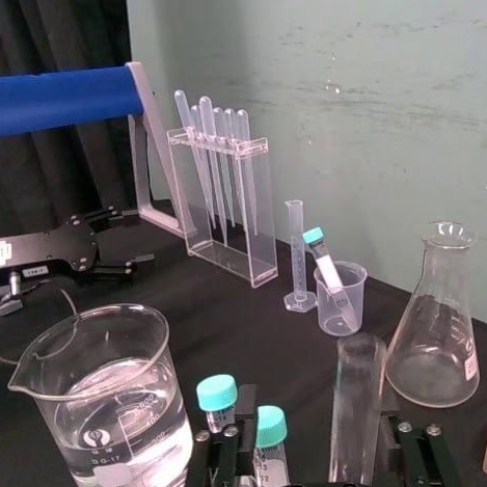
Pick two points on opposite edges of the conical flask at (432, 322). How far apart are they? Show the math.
Actual span: about 15.7 cm
Opposite edges: (432, 223), (432, 406)
Span in the image = 406 - 223 = 183 px
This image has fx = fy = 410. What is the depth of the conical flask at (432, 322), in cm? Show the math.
Distance = focal length * actual span / span in the image = 410 * 15.7 / 183 = 35.2 cm
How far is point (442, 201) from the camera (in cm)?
71.3
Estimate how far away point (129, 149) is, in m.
0.908
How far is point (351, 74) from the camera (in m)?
0.755
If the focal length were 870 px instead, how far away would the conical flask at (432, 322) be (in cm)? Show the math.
Distance = focal length * actual span / span in the image = 870 * 15.7 / 183 = 74.6 cm
